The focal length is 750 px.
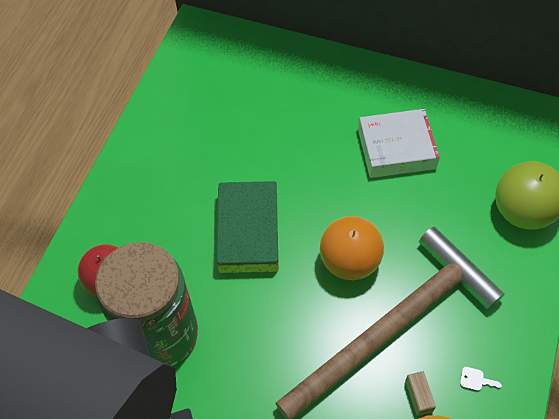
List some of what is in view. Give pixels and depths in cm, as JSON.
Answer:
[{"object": "key", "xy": [476, 380], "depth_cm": 81.1}, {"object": "box", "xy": [397, 143], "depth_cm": 93.7}, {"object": "block", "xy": [420, 393], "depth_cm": 78.6}, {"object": "sponge", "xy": [247, 227], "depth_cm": 88.0}]

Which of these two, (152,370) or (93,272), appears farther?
(93,272)

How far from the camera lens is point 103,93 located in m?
2.02

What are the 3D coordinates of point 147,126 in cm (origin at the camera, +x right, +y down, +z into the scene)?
(-17.4, -11.0, 98.9)

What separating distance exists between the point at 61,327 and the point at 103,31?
189.7cm

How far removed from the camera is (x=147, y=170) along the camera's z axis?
0.95 meters

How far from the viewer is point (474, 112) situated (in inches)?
39.09

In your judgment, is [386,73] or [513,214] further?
[386,73]

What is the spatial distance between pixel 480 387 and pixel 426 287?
0.12 metres

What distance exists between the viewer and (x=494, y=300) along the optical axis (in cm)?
83.4

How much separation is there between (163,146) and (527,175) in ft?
1.48

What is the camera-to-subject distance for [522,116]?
3.241ft

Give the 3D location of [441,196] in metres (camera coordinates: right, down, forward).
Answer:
(0.200, -0.016, 0.930)

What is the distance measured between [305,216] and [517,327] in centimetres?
27.5

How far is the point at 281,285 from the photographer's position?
0.87 metres

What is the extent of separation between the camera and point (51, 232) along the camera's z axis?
181.1cm

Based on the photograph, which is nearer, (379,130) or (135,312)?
(135,312)

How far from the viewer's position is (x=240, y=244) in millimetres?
869
